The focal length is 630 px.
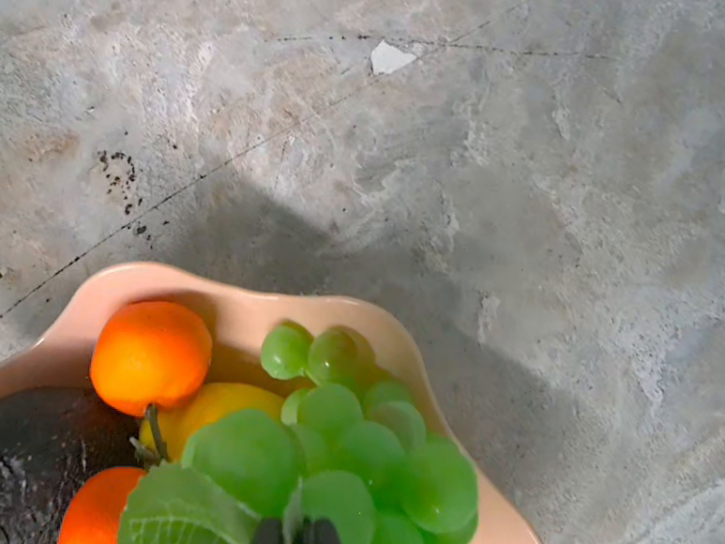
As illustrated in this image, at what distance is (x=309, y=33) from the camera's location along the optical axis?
29.3cm

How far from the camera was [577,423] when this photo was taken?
30.7 cm

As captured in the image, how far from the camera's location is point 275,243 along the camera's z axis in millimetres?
294

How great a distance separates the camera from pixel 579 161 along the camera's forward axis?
0.997 feet

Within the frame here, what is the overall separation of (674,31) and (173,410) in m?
0.275

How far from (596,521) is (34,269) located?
277 millimetres

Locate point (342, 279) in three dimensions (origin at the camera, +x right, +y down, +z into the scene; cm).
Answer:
(-1.0, 0.2, 29.7)

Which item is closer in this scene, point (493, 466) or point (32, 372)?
point (32, 372)

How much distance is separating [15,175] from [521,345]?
0.248 meters

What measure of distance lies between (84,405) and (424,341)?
14.9 cm

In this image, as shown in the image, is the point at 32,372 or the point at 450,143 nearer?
the point at 32,372

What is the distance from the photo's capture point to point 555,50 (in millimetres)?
302

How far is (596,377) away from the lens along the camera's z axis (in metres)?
0.307

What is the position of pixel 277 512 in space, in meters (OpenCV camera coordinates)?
(-0.015, 0.037, 0.109)

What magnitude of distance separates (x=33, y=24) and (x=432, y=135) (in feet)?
0.658

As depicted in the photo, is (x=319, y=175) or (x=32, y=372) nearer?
(x=32, y=372)

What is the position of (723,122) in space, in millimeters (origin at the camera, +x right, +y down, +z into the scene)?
(165, -67, 309)

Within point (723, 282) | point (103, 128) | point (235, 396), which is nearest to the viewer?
point (235, 396)

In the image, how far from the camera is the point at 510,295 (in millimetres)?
303

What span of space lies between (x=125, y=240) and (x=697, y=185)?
0.872 feet

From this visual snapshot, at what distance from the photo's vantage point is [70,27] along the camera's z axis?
0.929 ft

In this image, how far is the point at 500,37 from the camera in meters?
0.300

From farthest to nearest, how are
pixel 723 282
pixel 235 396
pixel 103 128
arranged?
pixel 723 282, pixel 103 128, pixel 235 396
